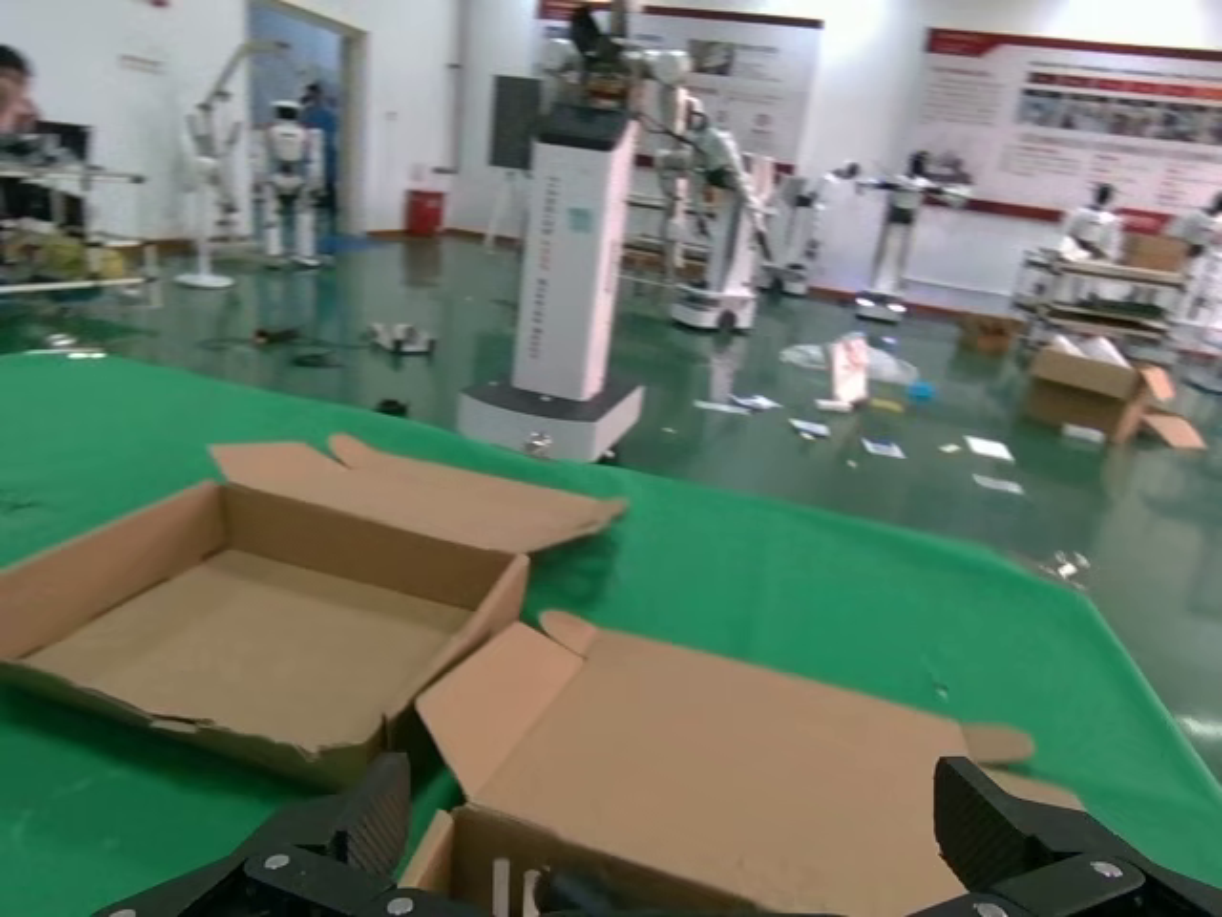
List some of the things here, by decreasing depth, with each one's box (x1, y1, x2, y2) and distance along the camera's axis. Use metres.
red bin: [405, 189, 445, 237], 7.208 m
white humanoid robot: [758, 162, 859, 296], 6.317 m
wall poster: [535, 0, 823, 166], 6.259 m
white humanoid robot: [855, 151, 972, 323], 6.079 m
wall poster: [913, 29, 1222, 231], 5.842 m
white humanoid robot: [254, 101, 327, 269], 5.752 m
white humanoid robot: [1058, 183, 1123, 262], 5.452 m
white humanoid robot: [176, 42, 300, 290], 5.303 m
white humanoid robot: [655, 96, 775, 332], 5.219 m
clear plastic bag: [781, 344, 920, 386], 4.995 m
open cardboard box: [1023, 348, 1205, 449], 4.187 m
white paper sheet: [964, 436, 1014, 462], 3.846 m
white mobile robot: [458, 0, 689, 462], 2.710 m
open cardboard box: [0, 437, 624, 785], 0.497 m
open cardboard box: [403, 611, 1033, 917], 0.360 m

